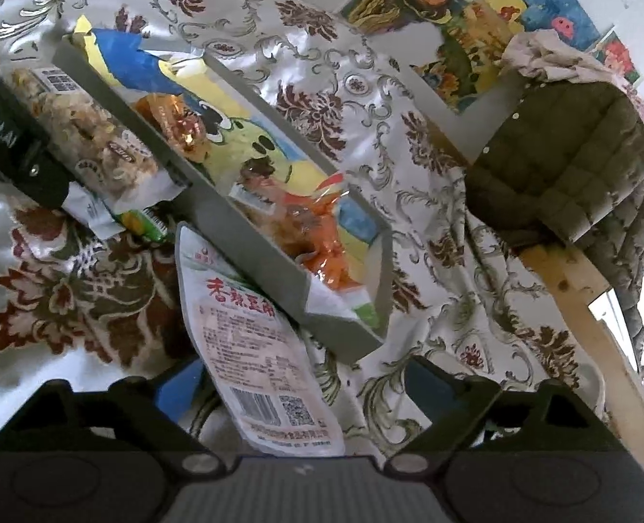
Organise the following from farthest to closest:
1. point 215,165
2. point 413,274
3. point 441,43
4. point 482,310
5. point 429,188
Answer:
point 441,43 > point 429,188 > point 413,274 > point 482,310 > point 215,165

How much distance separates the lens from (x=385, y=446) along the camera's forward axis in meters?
0.218

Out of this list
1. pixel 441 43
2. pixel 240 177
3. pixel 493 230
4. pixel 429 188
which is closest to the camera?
pixel 240 177

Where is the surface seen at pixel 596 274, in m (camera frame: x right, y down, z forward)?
(0.567, 0.021, 0.575)

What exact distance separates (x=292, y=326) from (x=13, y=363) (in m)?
0.182

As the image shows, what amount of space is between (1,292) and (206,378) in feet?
0.380

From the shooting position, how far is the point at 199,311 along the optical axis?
0.187 meters

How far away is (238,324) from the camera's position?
0.664 feet

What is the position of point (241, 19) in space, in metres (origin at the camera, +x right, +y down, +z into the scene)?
(-0.143, -0.455, 0.544)

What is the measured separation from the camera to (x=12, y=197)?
0.418ft

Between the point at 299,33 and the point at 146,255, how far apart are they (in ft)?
2.026

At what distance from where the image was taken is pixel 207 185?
0.712ft

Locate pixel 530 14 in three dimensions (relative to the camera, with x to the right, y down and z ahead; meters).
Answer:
(0.748, -0.878, 0.868)

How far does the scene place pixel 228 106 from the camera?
413 mm

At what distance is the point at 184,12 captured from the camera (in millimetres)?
483

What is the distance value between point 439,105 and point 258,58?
797mm

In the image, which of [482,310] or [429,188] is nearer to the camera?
[482,310]

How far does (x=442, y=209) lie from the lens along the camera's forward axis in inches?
29.81

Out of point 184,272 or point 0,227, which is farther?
point 184,272

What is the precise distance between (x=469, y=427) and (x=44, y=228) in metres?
0.197

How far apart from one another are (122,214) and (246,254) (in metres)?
0.087

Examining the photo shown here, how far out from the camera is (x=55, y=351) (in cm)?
11.9

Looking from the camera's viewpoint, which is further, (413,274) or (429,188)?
(429,188)
